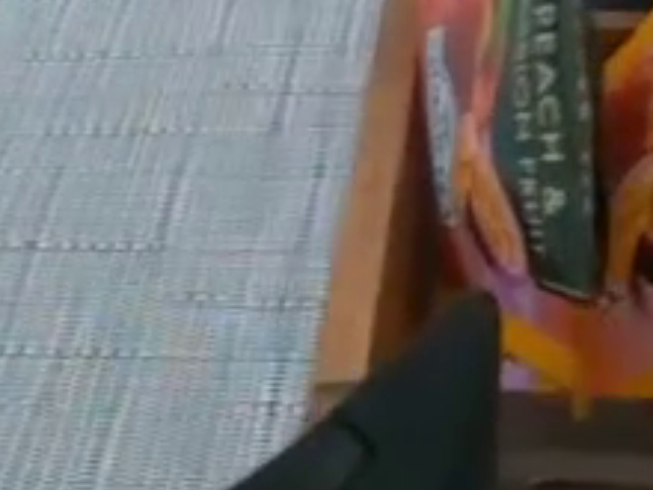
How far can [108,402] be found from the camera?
0.667 ft

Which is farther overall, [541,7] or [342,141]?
[342,141]

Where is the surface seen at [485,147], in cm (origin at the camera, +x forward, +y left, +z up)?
(11.6, -1.9, 1.2)

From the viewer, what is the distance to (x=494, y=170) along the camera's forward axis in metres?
0.11

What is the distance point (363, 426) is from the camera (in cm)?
7.6

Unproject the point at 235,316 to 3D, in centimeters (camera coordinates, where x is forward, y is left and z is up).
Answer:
(20.6, 1.7, -1.4)

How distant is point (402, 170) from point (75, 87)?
4.77 inches

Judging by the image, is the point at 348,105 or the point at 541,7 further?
the point at 348,105

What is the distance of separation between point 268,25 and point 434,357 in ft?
0.57

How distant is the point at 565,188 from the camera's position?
0.352ft

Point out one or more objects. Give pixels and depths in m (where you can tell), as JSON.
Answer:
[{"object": "rough woven mat", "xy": [84, 197], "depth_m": 0.231}, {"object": "tray", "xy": [411, 304]}]

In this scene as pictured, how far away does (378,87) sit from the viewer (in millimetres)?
167

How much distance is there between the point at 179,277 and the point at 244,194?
0.076ft

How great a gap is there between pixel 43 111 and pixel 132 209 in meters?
0.04

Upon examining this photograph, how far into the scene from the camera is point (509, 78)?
11.5cm

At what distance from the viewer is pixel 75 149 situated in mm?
239

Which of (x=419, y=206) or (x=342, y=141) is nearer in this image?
(x=419, y=206)

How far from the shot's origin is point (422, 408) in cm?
7.8
